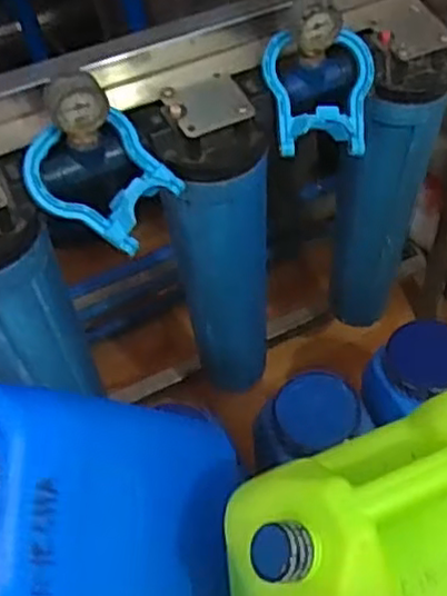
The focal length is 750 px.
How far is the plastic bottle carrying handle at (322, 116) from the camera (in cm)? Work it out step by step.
Edge pixels: (287, 32), (287, 157)
Actual span ≈ 12.9 cm
Span in the image = 157 - 32 = 125 px
Depth = focal length × actual span / span in the image = 750 × 12.9 / 125 = 77.4 cm
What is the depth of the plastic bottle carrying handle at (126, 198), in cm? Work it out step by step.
Edge pixels: (23, 160), (138, 247)
Actual span ≈ 13.7 cm
Span in the image = √((138 - 23)² + (247 - 160)²) = 144 px
Depth = focal length × actual span / span in the image = 750 × 13.7 / 144 = 71.4 cm
